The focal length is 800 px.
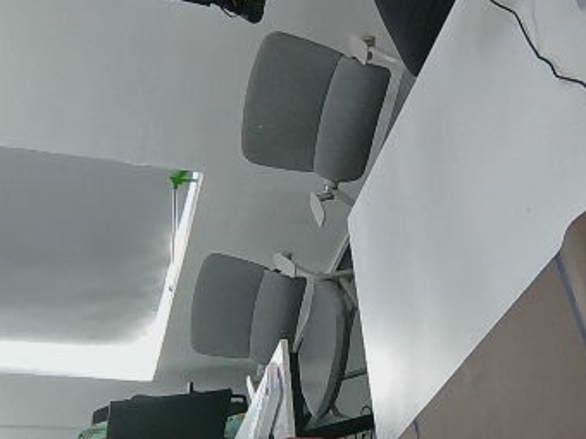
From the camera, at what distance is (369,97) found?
2.488 meters

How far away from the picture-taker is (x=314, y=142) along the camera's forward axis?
263.1 cm

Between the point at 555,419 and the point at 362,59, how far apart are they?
174.7cm

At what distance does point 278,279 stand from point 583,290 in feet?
7.875

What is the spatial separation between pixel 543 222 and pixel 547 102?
0.166 meters

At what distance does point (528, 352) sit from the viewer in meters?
0.854

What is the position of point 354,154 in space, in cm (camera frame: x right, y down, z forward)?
(19.8, -21.1, 256.4)

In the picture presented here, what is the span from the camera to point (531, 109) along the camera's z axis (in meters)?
1.103

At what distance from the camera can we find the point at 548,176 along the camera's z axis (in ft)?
3.426

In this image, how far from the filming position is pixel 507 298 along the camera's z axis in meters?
1.109

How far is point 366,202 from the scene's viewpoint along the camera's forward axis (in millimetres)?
1731

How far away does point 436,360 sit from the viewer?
1.306m

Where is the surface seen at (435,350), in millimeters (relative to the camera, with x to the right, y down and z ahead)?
(238, 219, 1318)

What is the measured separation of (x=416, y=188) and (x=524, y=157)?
0.371 m

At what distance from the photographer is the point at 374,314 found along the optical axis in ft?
5.243

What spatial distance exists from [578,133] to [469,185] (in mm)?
286

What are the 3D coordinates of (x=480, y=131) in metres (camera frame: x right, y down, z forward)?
(0.296, -0.139, 1.247)
